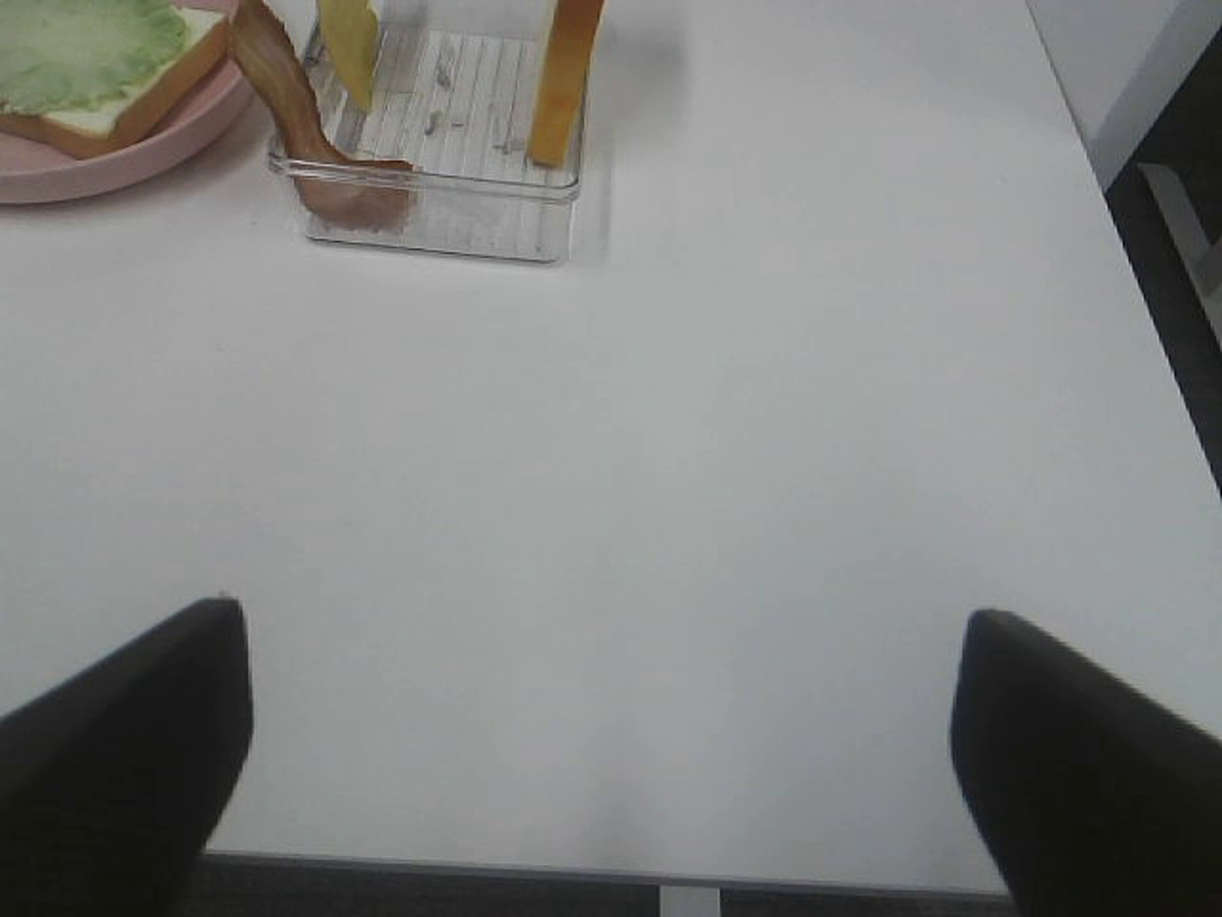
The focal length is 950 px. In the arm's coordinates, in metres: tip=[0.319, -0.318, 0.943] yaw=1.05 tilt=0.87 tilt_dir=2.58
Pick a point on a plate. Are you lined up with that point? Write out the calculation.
Plate: at (41, 172)
Where the gripper would land if lowered straight down: (561, 844)
Error right in the image ≈ -0.226 m
Error up in the image ≈ 0.263 m
Image right, in the arm's axes = (cos(yaw), sin(yaw)) = (cos(1.05), sin(1.05)) = (0.498, 0.867)
Image up, in the arm's axes = (-sin(yaw), cos(yaw)) = (-0.867, 0.498)
Move = error right * image right + error up * image up = -0.226 * (0.498, 0.867) + 0.263 * (-0.867, 0.498) = (-0.341, -0.065) m
Goal = tip + move = (0.319, -0.318) + (-0.341, -0.065) = (-0.022, -0.383) m
Length of the move = sqrt((-0.341)^2 + (-0.065)^2) = 0.347 m
Lined up (within 0.02 m)? 0.347 >= 0.02, so no
